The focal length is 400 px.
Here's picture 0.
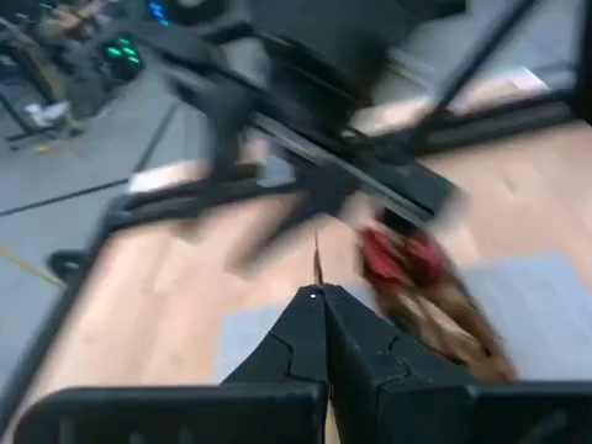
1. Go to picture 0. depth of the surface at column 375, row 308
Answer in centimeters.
Roughly 40.8 centimeters from the viewpoint.
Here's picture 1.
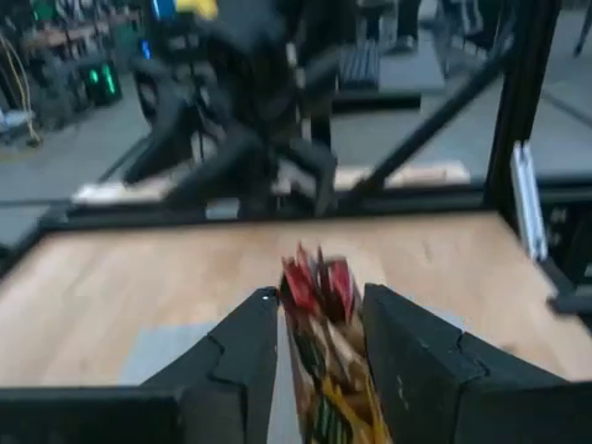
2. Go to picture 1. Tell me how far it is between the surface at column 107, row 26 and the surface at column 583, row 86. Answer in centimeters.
~513.0 centimeters
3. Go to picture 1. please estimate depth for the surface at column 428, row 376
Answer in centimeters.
About 6.8 centimeters.
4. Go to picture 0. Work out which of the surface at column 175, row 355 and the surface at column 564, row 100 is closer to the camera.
The surface at column 175, row 355 is closer to the camera.
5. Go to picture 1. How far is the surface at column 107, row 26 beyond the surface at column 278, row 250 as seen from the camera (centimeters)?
By about 424.8 centimeters.
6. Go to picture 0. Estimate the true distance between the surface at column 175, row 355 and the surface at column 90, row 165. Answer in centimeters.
Estimated: 319.7 centimeters.
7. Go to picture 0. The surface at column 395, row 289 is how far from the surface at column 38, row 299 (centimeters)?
Best guess: 231.5 centimeters.
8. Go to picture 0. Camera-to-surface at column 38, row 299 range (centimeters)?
Roughly 207.9 centimeters from the viewpoint.
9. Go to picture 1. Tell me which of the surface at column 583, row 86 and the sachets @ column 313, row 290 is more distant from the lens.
The surface at column 583, row 86 is farther.
